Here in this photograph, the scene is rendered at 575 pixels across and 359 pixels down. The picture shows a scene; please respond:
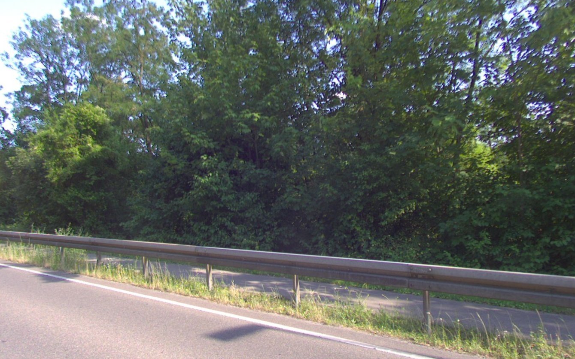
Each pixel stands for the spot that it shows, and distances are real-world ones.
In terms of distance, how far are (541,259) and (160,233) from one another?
431 inches

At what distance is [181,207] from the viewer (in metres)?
14.5

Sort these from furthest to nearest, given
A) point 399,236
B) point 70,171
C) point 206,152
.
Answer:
point 70,171 > point 206,152 > point 399,236

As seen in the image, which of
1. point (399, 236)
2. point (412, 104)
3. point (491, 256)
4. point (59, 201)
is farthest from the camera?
point (59, 201)

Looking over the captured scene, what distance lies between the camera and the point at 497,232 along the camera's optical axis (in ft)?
27.9

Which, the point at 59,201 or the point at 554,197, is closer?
the point at 554,197

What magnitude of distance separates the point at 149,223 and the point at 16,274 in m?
6.01

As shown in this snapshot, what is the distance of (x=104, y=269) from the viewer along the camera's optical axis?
983cm

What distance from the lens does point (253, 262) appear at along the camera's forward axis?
6.89 metres

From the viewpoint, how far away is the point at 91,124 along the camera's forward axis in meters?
17.7

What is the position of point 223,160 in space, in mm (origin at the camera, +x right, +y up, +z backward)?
(-1867, 537, -12236)

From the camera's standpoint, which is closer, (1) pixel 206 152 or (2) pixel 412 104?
(2) pixel 412 104

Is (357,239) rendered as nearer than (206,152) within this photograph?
Yes

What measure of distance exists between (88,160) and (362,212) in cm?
1213

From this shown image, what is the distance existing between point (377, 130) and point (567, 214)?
4.04m

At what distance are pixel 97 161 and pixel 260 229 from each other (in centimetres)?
957

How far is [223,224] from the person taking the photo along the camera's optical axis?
482 inches

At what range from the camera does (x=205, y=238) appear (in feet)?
42.2

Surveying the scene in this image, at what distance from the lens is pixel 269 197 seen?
12.5 meters

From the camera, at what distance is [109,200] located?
60.0 ft

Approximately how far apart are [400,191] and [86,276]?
7.17 metres

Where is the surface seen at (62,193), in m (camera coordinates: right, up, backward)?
(-9.81, -0.58, -17.93)

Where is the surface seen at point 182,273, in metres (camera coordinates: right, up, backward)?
(-2.50, -2.17, -9.90)
